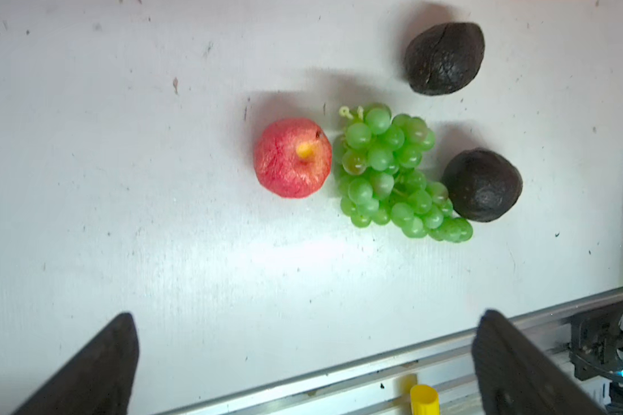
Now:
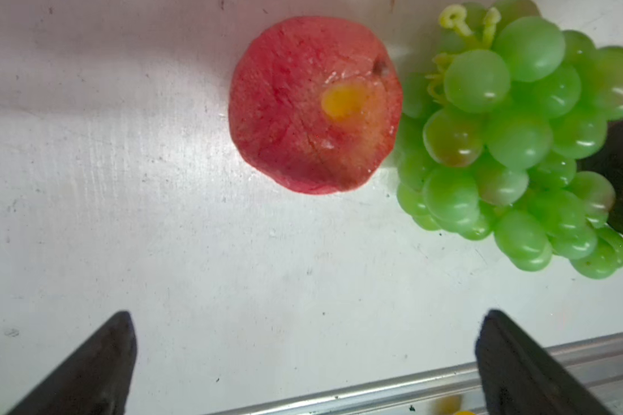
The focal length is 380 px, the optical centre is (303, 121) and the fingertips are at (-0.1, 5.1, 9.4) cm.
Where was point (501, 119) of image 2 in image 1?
[370, 149]
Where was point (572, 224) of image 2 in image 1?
[425, 204]
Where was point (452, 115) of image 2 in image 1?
[352, 152]
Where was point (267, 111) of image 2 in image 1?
[272, 158]
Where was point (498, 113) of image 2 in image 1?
[370, 148]
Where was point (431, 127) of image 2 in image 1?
[345, 159]
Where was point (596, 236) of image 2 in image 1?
[442, 213]
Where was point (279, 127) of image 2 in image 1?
[278, 165]
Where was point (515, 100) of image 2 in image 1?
[376, 143]
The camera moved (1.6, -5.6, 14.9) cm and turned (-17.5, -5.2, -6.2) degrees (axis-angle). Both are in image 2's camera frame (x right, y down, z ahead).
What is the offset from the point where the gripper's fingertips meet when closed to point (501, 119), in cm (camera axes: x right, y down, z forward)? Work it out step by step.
In image 1: (370, 149)
Lens distortion: small
Corrected for the turn = (370, 149) rotated by (17.5, 5.2, 6.2) degrees = (411, 40)
Disparity in x = 411 - 501 = -90 px
Pixels from centre = 411 - 303 = 108 px
Depth = (focal length * move right - pixels from centre * move ahead) / disparity = (380 * 1.6 - 108 * 14.9) / (-90) = (608 - 1609.2) / (-90) = -1001.2 / (-90) = 11.1 cm
Right of the camera = (x - centre x) * depth / focal length = (501 - 303) * 11.1 / 380 = 5.8 cm
Down from the camera = (y - centre y) * depth / focal length = (119 - 121) * 11.1 / 380 = -0.1 cm
Offset = (right, down, depth) - fingertips = (5.8, -0.1, 11.1) - (-0.1, 5.1, 9.4) = (5.9, -5.2, 1.7) cm
If I closed now, would that point be between the fingertips? no
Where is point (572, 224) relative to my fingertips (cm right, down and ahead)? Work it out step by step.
In image 1: (425, 204)
Lens distortion: small
Corrected for the turn = (425, 204) rotated by (17.5, 5.2, 6.2) degrees = (457, 102)
Disparity in y = 102 - 224 = -122 px
Pixels from centre = 102 - 121 = -19 px
Depth = (focal length * move down - pixels from centre * move ahead) / disparity = (380 * (-5.6) - (-19) * 14.9) / (-122) = (-2128 - (-283.1)) / (-122) = -1844.9 / (-122) = 15.1 cm
Right of the camera ~ 10.7 cm
Down from the camera ~ 3.8 cm
Offset = (right, down, depth) - fingertips = (10.7, 3.8, 15.1) - (-0.1, 5.1, 9.4) = (10.8, -1.3, 5.7) cm
If I closed now, would that point be between the fingertips? no
